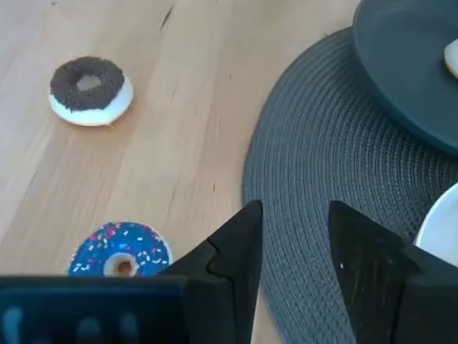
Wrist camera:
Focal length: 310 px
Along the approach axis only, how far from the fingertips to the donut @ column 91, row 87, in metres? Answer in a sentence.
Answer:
Only counting the approach direction, the donut @ column 91, row 87 is forward of the fingertip plane by 0.105 metres.
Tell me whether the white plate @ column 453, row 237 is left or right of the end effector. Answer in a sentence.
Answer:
To line up with the white plate @ column 453, row 237, the gripper must shift right.
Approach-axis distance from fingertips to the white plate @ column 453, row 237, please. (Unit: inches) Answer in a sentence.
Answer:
The forward distance from the fingertips along the gripper's pointing direction to the white plate @ column 453, row 237 is 2.8 inches.
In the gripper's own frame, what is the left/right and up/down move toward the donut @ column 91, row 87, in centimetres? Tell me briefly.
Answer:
The gripper should go 12.1 centimetres left and 3.8 centimetres up.
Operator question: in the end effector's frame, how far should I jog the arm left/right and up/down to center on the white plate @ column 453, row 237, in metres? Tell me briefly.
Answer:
You'd move 0.107 metres right and 0.050 metres down.
